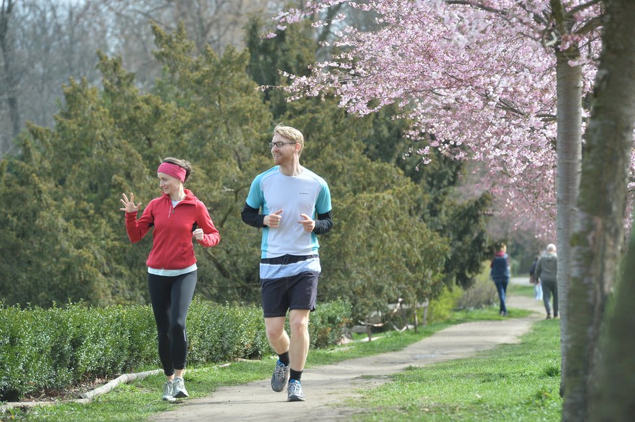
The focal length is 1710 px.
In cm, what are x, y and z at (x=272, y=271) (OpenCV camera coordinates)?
(-33, 44, 1258)

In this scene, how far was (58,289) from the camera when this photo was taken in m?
28.3

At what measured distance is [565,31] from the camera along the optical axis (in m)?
11.7

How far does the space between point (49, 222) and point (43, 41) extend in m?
46.8

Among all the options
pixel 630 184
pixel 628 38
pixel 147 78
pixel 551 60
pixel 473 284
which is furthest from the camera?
pixel 147 78

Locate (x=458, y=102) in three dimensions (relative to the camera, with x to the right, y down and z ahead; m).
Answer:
(1.47, -1.13, 17.78)

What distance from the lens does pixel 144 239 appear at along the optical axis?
2861 centimetres

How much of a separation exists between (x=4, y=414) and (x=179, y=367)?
204 cm

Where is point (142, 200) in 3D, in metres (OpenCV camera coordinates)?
(-2.76, -0.17, 27.02)

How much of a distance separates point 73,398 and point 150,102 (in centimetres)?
1879

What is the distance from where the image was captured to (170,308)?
43.3 ft

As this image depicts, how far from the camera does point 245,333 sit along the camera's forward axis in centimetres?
2108

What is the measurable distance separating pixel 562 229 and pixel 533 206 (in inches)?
738

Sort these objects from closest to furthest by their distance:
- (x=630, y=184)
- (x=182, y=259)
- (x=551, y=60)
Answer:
(x=182, y=259) → (x=551, y=60) → (x=630, y=184)

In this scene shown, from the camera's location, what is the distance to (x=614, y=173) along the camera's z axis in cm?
789

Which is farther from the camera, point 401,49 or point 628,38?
point 401,49

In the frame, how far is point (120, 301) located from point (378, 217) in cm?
466

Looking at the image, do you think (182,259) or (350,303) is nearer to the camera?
(182,259)

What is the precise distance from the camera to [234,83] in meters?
29.0

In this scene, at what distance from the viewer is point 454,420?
10023 millimetres

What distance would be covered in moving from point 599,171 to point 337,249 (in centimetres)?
2070

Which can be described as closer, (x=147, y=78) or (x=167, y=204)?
(x=167, y=204)

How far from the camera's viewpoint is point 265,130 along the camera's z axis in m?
31.7
